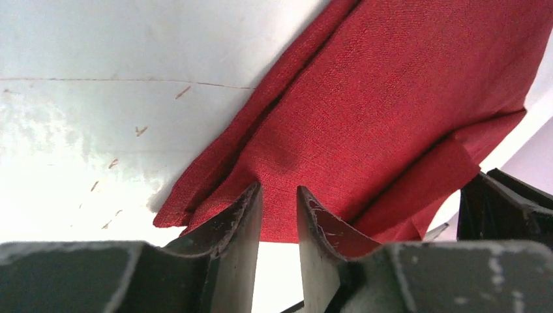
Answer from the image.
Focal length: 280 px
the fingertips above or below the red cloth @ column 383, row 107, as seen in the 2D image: below
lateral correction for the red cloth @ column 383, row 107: right 64 millimeters
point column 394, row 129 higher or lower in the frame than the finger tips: higher
